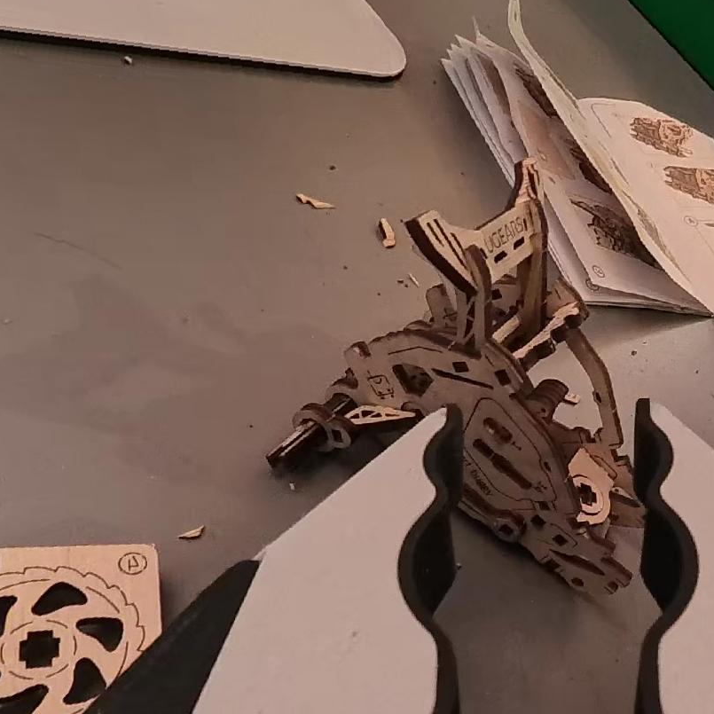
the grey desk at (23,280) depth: 8.2 inches
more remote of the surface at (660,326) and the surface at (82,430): the surface at (660,326)
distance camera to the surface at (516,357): 6.6 inches
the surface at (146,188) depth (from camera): 9.8 inches
